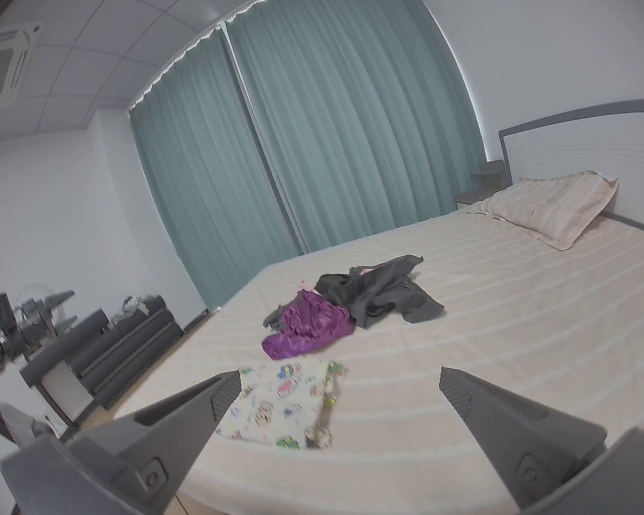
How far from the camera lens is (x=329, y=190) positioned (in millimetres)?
1740

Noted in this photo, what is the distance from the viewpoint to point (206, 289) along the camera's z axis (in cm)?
243.6

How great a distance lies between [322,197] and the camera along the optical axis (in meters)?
1.769

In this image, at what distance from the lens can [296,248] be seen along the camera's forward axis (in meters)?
2.012

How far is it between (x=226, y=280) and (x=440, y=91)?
2.784 metres

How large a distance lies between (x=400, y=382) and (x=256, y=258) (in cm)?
201.3

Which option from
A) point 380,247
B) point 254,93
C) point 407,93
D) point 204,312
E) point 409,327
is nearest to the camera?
point 409,327

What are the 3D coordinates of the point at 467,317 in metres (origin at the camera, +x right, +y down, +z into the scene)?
(0.334, 0.135, 0.412)

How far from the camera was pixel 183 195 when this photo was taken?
2.059 m

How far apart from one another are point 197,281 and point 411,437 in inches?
108.18

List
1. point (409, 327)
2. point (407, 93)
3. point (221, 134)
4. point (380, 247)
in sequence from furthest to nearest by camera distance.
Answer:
point (221, 134) > point (407, 93) > point (380, 247) > point (409, 327)

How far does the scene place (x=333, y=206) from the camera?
177.8 centimetres

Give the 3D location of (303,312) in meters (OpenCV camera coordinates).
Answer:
(-0.055, 0.160, 0.611)

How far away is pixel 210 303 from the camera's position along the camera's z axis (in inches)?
98.27

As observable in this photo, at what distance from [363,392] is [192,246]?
8.238 feet

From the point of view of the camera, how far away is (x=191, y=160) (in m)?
1.896

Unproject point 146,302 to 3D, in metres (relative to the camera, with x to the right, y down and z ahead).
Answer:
(-1.845, 0.442, 1.817)

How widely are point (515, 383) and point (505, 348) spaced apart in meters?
0.082

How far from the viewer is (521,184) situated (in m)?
0.870

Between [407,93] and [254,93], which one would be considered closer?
[407,93]

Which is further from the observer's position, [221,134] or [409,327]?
[221,134]

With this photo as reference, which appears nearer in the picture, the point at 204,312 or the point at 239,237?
the point at 239,237

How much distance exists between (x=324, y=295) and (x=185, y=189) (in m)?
2.207
